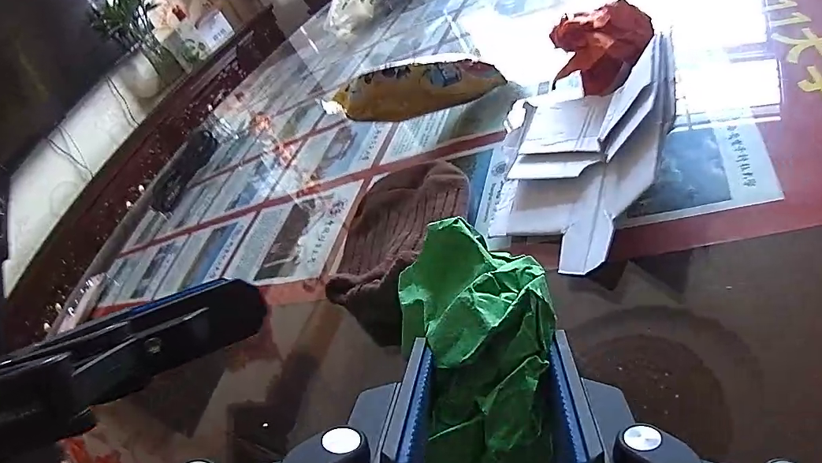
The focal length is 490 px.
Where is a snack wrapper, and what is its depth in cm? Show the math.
Position in the image: (396, 91)
Opposite edges: (340, 108), (491, 65)
Span in the image = sqrt((491 - 340)^2 + (108 - 65)^2) = 157 px
Actual span: about 8.8 cm
Depth = focal length * actual span / span in the image = 490 * 8.8 / 157 = 27.5 cm
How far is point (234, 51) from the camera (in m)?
1.737
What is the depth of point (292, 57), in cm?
68.0
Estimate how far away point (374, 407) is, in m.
0.091
